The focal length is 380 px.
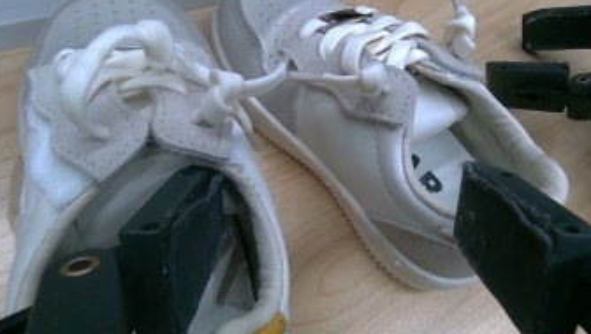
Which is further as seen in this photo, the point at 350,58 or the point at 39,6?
the point at 39,6

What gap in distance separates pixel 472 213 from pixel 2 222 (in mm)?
153

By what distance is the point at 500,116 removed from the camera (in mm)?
132

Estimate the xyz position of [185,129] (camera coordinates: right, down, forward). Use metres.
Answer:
(-0.025, -0.008, 0.086)

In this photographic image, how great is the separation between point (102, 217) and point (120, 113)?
25 millimetres

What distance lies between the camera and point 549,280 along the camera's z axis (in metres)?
0.064

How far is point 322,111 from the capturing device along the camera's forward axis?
0.435 feet

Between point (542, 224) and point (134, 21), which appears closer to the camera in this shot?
point (542, 224)

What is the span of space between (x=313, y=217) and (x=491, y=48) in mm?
166

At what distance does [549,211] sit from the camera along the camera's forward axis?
0.070m

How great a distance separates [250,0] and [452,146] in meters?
0.101

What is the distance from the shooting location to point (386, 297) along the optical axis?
0.153 meters

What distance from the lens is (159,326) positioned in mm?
68

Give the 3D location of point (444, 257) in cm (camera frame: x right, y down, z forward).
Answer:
(5.2, 3.2, 13.2)

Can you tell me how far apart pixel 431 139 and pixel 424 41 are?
0.039 metres

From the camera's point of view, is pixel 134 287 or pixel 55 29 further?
pixel 55 29

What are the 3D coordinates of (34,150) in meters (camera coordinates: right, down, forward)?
(-0.057, -0.004, 0.084)

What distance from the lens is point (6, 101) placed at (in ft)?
0.506

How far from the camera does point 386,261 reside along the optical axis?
0.149m

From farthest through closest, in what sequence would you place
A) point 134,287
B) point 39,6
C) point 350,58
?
point 39,6 → point 350,58 → point 134,287

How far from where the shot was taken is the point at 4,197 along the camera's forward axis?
139mm

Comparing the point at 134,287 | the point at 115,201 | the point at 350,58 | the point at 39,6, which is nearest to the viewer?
the point at 134,287
